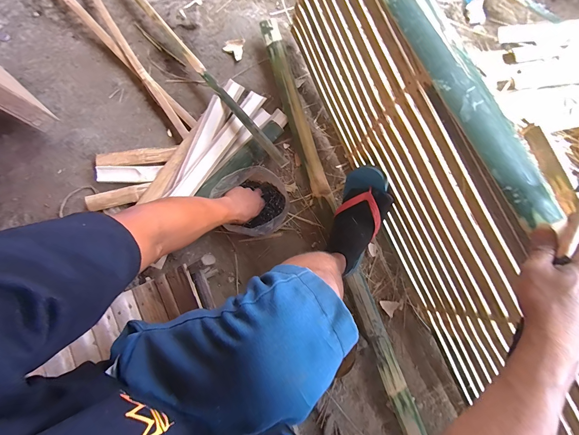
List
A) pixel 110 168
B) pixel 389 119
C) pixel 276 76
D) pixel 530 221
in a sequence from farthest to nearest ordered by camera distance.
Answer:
pixel 276 76, pixel 110 168, pixel 389 119, pixel 530 221

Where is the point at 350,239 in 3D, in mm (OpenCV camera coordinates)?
(131, 48, 606)

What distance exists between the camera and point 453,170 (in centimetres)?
43.9

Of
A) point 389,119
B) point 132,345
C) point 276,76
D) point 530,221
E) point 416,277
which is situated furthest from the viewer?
point 276,76

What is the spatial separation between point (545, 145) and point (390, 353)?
57.3 cm

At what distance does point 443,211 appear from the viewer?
20.10 inches

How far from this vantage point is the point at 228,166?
2.350ft

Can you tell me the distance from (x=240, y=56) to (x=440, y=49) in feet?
2.03

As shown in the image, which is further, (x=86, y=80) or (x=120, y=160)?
(x=86, y=80)

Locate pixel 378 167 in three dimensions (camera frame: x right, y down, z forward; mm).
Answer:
(193, -109, 612)

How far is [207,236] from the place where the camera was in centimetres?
73.0

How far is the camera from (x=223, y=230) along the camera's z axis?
72.7 cm

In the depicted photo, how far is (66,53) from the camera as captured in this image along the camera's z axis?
869 mm

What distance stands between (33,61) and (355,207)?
1065mm

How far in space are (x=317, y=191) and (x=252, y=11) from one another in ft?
2.07

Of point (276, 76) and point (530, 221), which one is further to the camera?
point (276, 76)

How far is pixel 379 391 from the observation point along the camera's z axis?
2.184 ft

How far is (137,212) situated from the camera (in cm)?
32.2

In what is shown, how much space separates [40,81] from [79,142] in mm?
287

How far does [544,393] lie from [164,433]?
32.4 centimetres

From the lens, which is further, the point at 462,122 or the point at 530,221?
the point at 462,122

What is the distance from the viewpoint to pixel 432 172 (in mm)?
491

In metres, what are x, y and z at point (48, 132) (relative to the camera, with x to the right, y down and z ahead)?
(-0.681, -0.241, 0.798)
